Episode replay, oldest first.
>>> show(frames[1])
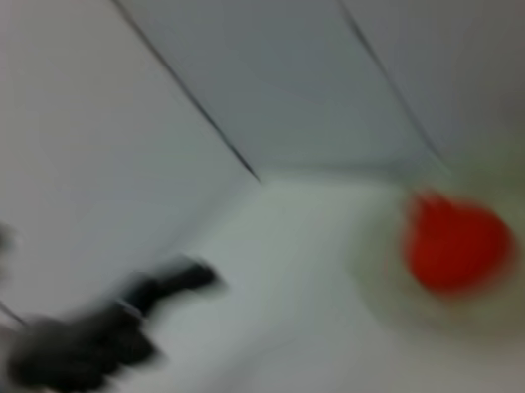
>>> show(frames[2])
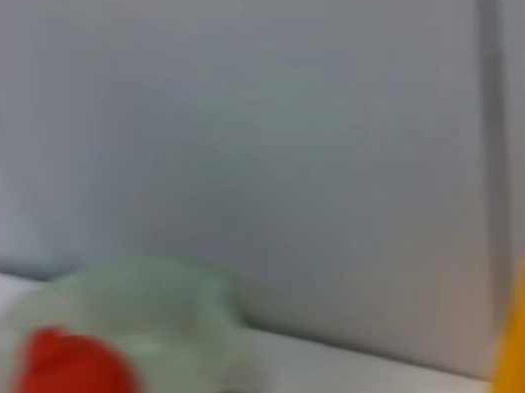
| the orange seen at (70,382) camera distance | 0.404 m |
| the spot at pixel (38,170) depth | 0.501 m |
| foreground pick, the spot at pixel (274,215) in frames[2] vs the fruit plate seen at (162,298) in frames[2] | The spot at pixel (274,215) in frames[2] |
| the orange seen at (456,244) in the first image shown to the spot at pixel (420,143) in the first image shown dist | 0.208 m |
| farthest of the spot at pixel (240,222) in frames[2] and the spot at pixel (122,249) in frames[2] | The spot at pixel (122,249) in frames[2] |
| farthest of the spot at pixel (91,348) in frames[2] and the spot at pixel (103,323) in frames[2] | The spot at pixel (103,323) in frames[2] |
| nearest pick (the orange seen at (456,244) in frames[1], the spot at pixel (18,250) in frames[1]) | The orange seen at (456,244) in frames[1] |
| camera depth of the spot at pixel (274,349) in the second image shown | 0.459 m |
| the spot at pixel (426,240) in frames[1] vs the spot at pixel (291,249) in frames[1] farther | The spot at pixel (291,249) in frames[1] |
